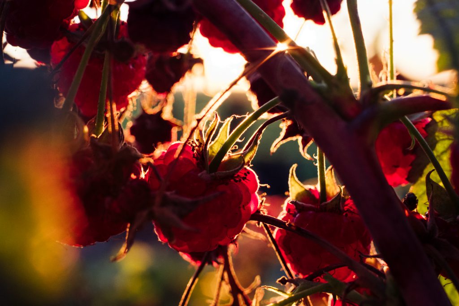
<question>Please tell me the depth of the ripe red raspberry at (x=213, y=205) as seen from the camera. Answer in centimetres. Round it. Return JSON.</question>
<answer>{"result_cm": 13}</answer>
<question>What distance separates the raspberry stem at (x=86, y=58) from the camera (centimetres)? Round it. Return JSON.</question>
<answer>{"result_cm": 11}</answer>
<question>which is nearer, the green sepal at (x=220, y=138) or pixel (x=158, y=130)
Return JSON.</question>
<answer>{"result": "green sepal at (x=220, y=138)"}</answer>
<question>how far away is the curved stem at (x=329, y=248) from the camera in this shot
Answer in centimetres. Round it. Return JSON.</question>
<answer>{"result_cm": 11}</answer>
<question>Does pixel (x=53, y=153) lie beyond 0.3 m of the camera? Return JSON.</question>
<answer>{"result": false}</answer>
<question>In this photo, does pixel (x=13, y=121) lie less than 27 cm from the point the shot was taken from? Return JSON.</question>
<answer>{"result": true}</answer>
